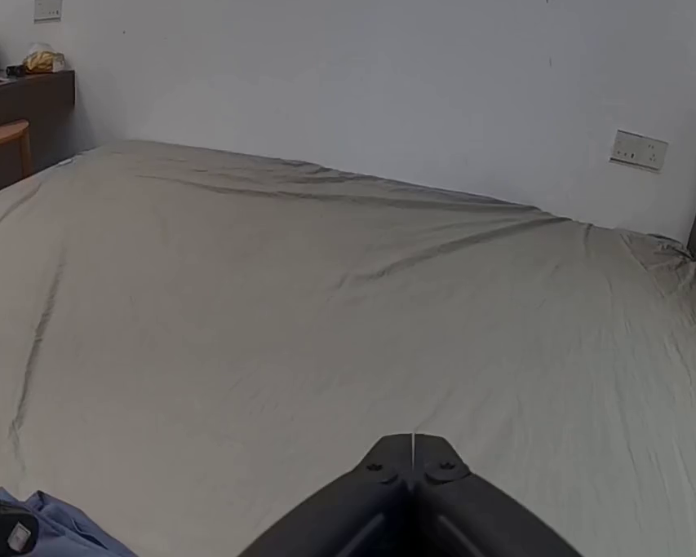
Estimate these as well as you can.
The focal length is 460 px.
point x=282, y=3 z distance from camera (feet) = 4.0
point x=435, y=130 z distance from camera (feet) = 4.3
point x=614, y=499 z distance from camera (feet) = 1.5
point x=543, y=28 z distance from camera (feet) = 3.6
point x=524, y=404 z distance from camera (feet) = 2.0
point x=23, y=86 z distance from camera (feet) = 4.2
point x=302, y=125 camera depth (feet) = 4.6
